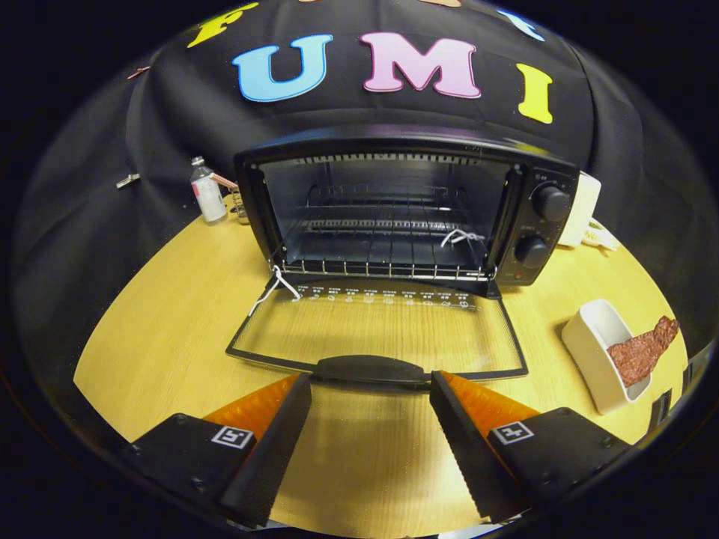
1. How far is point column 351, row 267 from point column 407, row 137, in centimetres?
Roughly 15.9 cm in a straight line.
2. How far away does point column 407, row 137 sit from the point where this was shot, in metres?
0.162 m, roughly.
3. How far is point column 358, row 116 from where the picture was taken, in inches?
The camera is 23.2 in from point column 358, row 116.
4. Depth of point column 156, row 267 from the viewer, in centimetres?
I'd say 42.0 cm.
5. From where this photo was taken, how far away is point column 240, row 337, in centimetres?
It's 25.5 cm away.
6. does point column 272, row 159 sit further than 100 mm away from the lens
yes
